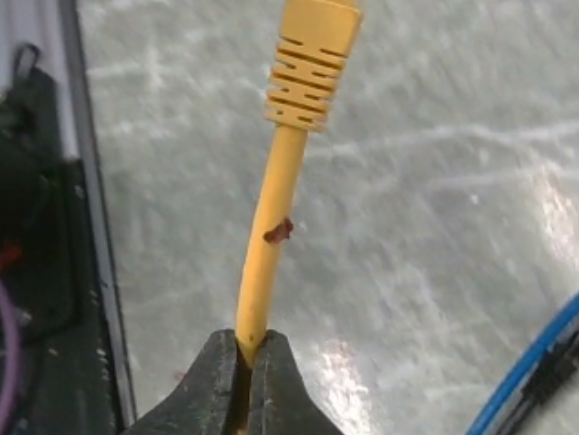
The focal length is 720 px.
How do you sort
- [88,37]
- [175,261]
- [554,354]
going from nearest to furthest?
1. [554,354]
2. [175,261]
3. [88,37]

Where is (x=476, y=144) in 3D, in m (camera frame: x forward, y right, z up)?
(0.366, 0.094, 0.036)

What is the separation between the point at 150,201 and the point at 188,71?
9.1 centimetres

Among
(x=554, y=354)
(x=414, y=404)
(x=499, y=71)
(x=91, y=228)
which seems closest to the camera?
(x=554, y=354)

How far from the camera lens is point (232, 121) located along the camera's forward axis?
1.427 ft

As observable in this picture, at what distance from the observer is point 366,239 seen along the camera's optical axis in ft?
1.206

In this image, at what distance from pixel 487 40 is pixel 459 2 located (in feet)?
0.106

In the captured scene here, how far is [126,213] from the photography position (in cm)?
43.8

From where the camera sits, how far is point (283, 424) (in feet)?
0.303

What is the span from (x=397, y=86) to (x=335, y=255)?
102 millimetres

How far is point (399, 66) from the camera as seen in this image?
1.324 ft

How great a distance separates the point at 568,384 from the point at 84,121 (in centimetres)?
34.3

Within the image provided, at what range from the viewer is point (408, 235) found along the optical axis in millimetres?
360

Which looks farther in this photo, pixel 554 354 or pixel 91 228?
pixel 91 228

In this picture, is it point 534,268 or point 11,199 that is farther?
point 11,199

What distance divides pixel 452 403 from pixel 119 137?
0.272 meters

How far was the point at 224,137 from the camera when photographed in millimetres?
432

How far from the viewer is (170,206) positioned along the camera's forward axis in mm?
426

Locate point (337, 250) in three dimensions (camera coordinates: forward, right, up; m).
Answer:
(0.372, 0.025, -0.017)

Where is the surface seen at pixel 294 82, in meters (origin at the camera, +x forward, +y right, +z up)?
(0.125, 0.001, 0.023)

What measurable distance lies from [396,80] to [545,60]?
3.05 inches

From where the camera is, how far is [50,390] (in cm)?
40.1

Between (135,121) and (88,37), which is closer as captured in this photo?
(135,121)
